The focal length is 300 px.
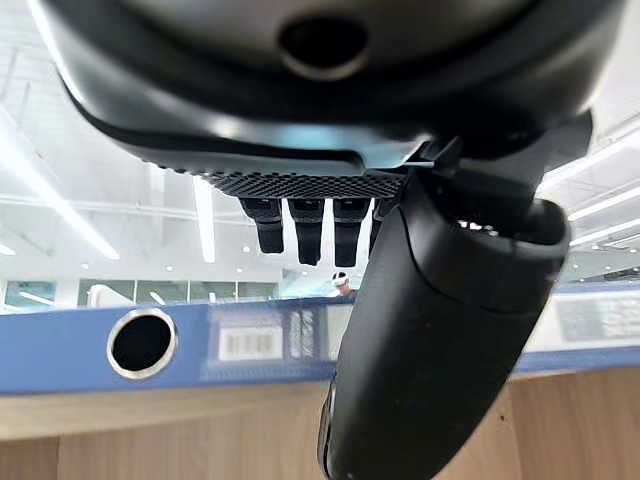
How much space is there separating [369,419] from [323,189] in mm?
62

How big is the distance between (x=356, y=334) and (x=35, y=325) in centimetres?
13.4

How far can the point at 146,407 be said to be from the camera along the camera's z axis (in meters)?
0.145

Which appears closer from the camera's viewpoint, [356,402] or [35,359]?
[356,402]

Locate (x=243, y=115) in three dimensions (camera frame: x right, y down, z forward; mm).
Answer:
(-15, -22, 48)

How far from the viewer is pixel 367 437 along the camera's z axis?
0.071 m

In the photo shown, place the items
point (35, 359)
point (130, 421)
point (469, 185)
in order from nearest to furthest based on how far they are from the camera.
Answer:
point (469, 185)
point (35, 359)
point (130, 421)

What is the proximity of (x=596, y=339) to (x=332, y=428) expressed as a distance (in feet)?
0.421

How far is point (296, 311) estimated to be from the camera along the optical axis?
0.409 feet

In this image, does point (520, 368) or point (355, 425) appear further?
point (520, 368)

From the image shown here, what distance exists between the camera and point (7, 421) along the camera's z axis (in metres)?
0.147

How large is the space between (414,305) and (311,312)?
2.95 inches

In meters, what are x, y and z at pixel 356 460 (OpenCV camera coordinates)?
(0.005, 0.052, 0.075)

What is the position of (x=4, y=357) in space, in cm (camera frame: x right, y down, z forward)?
(-13.3, 4.3, 11.9)

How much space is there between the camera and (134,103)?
0.048 m

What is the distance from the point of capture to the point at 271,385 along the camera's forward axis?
0.126m

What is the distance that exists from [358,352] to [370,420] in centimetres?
1.6

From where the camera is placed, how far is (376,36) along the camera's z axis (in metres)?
0.040

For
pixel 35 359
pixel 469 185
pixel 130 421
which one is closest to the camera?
pixel 469 185

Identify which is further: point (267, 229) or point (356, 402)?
point (267, 229)

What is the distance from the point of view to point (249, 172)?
2.76 inches

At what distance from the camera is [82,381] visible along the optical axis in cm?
11.9

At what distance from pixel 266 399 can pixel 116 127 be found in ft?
0.473
